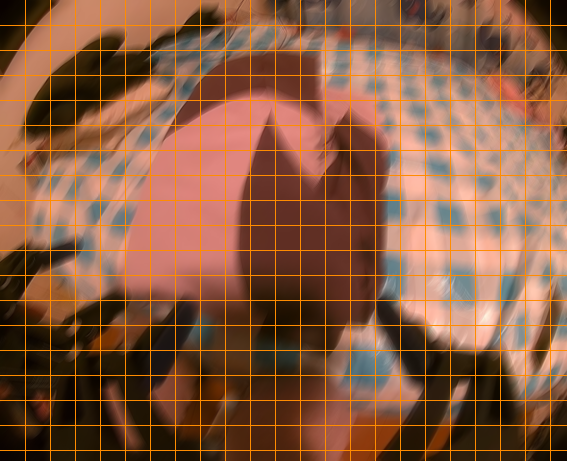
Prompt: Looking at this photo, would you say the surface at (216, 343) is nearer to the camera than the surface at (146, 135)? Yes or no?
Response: yes

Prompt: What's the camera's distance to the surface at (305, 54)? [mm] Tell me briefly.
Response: Roughly 207 millimetres from the viewpoint.

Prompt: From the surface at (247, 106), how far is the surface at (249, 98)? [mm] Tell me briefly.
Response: My estimate is 13 millimetres.

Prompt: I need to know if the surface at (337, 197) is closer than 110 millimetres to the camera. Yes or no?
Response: no

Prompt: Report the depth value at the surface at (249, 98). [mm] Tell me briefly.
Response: Roughly 189 millimetres from the viewpoint.

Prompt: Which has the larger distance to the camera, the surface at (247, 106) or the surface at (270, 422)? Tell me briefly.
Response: Probably the surface at (247, 106).

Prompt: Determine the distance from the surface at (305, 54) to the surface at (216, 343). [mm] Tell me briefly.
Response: I'd say 392 millimetres.

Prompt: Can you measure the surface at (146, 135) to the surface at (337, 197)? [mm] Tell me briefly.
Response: Just about 532 millimetres.

